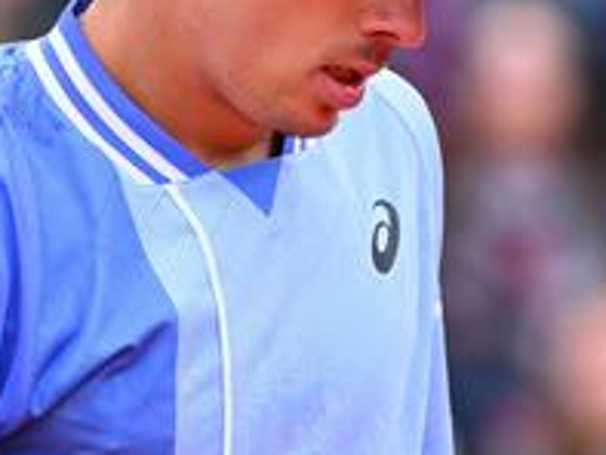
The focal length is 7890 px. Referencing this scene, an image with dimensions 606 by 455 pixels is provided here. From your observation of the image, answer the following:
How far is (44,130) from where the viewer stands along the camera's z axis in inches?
281

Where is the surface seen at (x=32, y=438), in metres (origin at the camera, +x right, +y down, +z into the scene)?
(-0.24, 0.19, 6.93)

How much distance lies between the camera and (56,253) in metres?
6.94

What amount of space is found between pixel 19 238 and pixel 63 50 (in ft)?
1.37

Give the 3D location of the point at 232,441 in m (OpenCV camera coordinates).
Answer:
(-0.06, 0.19, 7.04)

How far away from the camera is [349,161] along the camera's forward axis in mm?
7595

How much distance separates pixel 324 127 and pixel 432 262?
0.73m

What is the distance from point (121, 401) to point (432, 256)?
919 mm

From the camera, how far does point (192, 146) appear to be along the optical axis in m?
7.24

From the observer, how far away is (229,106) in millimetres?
7143

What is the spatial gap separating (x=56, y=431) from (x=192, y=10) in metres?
0.43

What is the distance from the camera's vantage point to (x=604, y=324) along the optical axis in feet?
55.0

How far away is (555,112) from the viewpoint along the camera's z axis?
17.8m

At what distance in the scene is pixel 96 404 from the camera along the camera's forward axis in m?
6.91

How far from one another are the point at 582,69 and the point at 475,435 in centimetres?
176

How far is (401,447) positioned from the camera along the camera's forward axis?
7.53m

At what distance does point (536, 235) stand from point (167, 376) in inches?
410

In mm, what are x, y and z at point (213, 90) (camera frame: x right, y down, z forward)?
(-81, -124, 7131)
